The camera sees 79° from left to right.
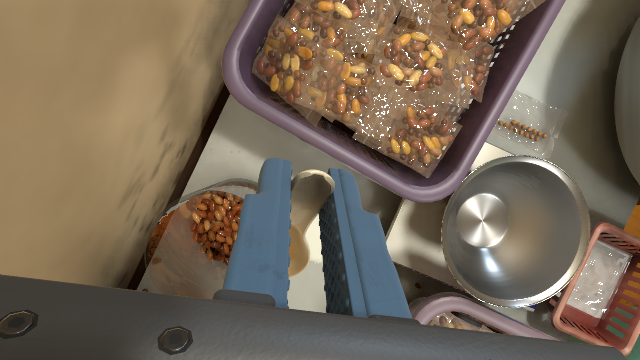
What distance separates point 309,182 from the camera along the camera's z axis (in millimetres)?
132

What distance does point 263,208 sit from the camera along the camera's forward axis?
11.2cm

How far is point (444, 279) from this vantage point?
1.462 ft

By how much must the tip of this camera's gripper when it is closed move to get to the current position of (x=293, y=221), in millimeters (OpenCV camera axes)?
(-7, 18, 35)

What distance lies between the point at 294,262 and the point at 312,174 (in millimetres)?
149

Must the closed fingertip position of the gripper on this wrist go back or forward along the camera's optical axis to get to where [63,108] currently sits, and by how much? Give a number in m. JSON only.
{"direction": "forward", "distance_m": 0.048}

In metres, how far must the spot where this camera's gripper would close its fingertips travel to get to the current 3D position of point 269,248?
0.058

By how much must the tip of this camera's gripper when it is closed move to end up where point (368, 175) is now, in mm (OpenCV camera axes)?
(50, -6, 204)

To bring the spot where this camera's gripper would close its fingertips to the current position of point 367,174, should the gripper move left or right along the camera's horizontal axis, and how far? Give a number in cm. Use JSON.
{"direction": "right", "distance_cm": 4.9}

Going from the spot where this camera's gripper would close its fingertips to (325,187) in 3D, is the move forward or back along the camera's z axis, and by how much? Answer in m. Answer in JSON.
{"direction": "back", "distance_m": 0.021}

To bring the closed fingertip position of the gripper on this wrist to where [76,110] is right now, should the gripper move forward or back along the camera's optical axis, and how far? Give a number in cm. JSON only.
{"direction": "forward", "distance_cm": 6.0}

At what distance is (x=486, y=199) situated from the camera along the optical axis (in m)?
0.442

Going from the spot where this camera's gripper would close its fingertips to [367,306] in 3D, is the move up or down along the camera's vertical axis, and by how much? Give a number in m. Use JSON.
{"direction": "down", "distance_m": 0.026}

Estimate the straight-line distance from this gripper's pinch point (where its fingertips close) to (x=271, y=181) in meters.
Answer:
0.026

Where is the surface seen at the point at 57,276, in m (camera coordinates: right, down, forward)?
(-0.194, 0.071, 0.287)

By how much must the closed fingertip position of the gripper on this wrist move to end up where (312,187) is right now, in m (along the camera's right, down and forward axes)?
(0.003, 0.000, -0.017)

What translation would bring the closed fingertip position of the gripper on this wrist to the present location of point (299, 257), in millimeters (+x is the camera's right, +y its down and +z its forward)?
(-8, 48, 98)

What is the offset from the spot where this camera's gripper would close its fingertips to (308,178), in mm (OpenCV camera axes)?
(2, -3, -24)
